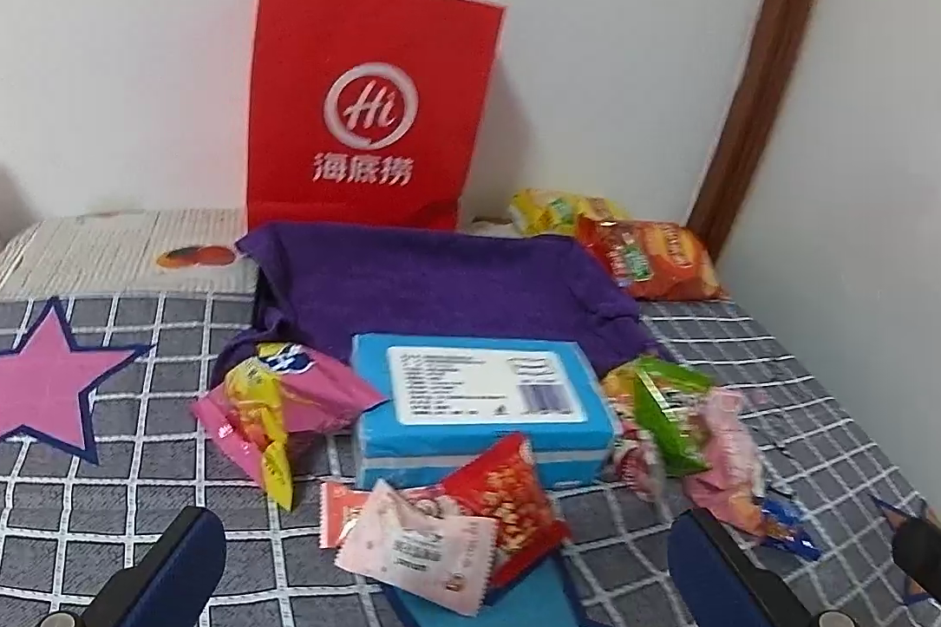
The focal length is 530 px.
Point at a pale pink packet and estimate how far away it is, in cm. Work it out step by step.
Position in the image: (435, 558)
Endpoints: (355, 520), (490, 571)
Span in pixels = √((490 − 355)² + (571 − 520)²) = 144 px
True span ≈ 7.6 cm
Depth = focal length × true span ÷ span in pixels = 530 × 7.6 ÷ 144 = 28.0 cm
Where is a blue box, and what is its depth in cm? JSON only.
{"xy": [459, 393], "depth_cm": 31.1}
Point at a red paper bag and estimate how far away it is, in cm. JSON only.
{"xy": [368, 83], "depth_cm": 43.8}
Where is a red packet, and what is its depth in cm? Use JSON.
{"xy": [498, 486], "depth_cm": 28.2}
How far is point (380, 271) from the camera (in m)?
0.508
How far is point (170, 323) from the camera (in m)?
0.390
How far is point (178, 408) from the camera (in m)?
0.326
